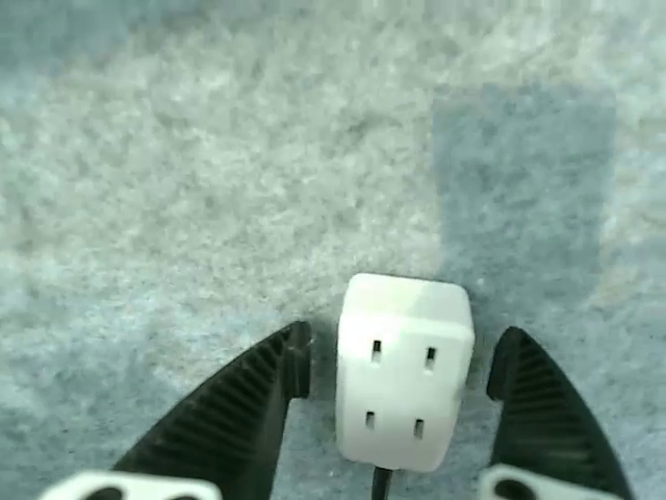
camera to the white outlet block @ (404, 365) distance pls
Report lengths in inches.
4.1 inches
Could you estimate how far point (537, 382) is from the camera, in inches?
3.9 inches
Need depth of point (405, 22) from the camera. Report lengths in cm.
9.0 centimetres
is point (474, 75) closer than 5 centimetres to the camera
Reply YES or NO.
NO
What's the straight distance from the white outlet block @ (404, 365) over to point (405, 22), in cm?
7.0 centimetres
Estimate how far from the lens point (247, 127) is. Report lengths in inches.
3.9 inches
